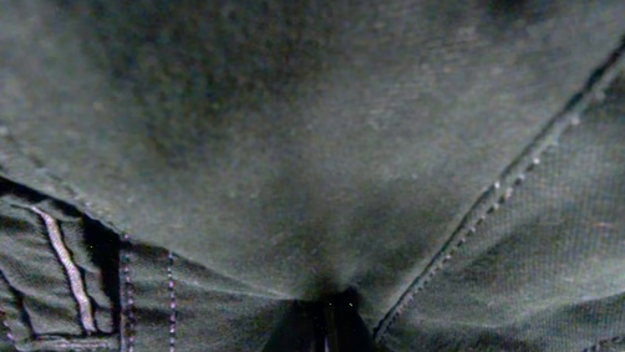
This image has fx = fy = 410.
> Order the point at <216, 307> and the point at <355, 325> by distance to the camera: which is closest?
point at <355, 325>
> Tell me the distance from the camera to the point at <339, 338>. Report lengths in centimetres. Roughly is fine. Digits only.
7
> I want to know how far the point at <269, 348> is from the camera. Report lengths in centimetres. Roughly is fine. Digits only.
7
